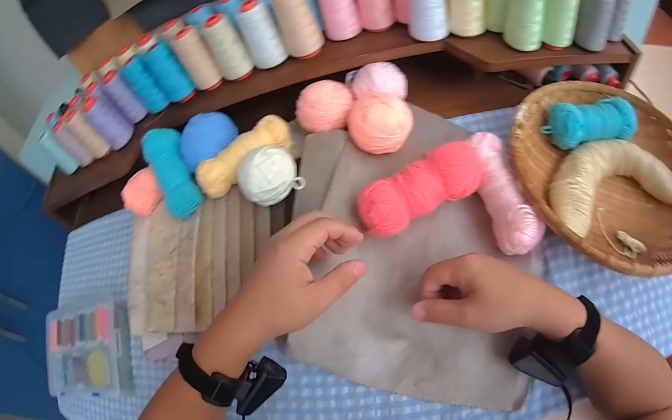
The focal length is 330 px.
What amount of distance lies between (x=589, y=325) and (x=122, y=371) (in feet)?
1.926

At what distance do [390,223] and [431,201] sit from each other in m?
0.050

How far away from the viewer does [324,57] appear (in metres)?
0.452

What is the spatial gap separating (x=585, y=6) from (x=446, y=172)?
0.331 m

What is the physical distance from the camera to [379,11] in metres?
0.422

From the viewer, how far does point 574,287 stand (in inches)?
11.98

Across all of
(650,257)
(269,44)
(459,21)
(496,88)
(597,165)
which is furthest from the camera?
(496,88)

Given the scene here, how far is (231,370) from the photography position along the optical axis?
0.252 metres

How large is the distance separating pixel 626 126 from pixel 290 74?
49.8 centimetres

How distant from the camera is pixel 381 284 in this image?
0.350m

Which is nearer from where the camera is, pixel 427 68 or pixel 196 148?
pixel 196 148

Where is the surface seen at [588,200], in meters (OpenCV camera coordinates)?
(0.294, -0.012, 0.304)

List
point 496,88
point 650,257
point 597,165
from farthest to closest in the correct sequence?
point 496,88 > point 597,165 > point 650,257

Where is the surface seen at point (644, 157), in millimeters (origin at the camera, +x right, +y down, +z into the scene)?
(423, -76, 301)

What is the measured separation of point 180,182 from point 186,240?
0.086 metres

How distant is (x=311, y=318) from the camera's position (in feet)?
0.874

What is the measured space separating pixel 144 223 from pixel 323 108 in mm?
341

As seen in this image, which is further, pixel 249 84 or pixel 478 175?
pixel 249 84

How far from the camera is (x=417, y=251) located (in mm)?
358

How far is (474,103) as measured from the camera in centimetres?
49.2

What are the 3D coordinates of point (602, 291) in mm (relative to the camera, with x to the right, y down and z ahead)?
(317, 98, 291)

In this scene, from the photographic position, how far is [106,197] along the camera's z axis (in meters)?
0.608

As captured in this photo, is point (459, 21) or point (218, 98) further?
point (218, 98)
